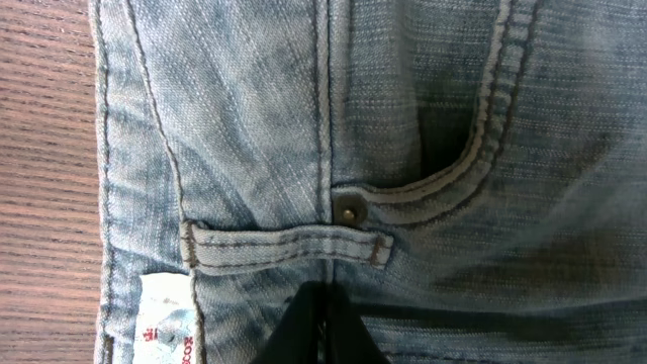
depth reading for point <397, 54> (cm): 8.5
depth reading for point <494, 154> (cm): 9.4
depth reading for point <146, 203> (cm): 8.9
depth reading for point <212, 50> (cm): 8.3
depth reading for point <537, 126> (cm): 9.4
